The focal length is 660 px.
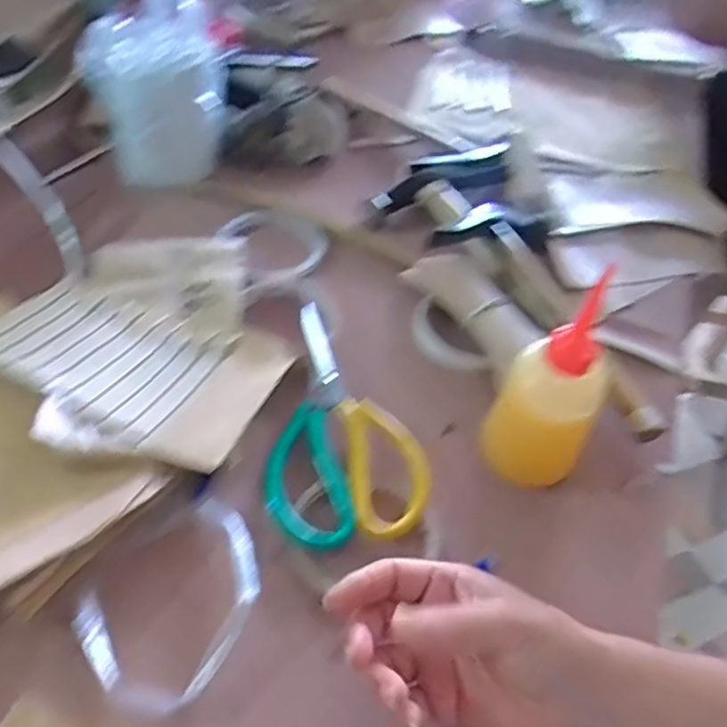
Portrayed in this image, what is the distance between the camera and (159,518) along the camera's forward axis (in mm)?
396

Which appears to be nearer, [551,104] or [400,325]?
[400,325]

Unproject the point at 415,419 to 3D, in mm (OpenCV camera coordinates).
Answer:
(38, 41, 482)

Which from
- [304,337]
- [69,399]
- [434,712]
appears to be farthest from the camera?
[304,337]

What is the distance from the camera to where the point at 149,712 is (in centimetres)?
34.0

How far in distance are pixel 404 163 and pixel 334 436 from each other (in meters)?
0.327

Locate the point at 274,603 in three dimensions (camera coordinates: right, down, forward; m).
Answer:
(-0.052, 0.142, 0.388)

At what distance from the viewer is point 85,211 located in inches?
23.50

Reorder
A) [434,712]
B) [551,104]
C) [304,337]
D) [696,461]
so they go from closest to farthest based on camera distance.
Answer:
1. [434,712]
2. [304,337]
3. [551,104]
4. [696,461]

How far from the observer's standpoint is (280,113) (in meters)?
0.658

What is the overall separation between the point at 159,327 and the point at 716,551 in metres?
1.087

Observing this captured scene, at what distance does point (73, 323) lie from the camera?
48.1 cm

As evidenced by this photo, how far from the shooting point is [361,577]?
33.5 cm

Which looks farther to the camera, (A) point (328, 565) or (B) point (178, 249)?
(B) point (178, 249)

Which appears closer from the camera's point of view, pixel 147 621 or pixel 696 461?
pixel 147 621

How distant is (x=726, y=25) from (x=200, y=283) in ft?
2.285

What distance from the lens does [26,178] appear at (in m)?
0.556

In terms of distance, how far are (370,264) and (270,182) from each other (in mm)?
171

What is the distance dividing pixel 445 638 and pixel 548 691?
0.066 metres

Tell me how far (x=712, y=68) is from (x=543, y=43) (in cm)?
21.7

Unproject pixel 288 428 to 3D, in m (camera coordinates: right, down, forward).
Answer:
(-0.052, 0.045, 0.455)

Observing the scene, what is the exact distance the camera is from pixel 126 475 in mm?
400

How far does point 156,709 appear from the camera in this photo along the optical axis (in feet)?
1.120
